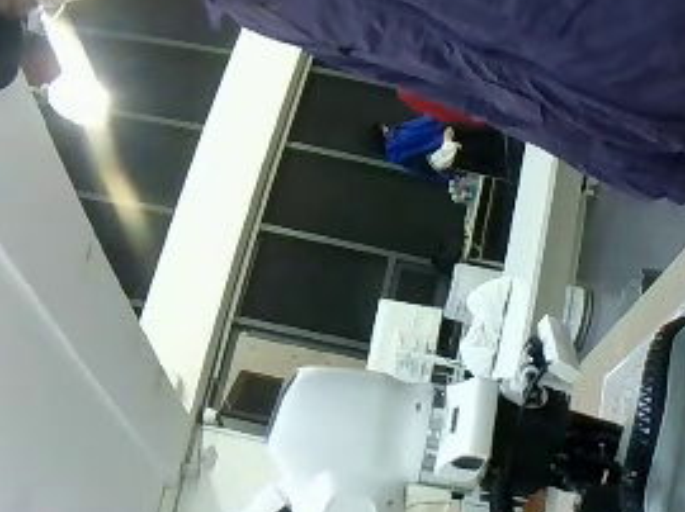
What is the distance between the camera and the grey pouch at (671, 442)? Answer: 0.61 metres
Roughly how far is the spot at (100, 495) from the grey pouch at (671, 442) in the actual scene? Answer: 4.56 metres
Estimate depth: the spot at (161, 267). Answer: 6.40 metres
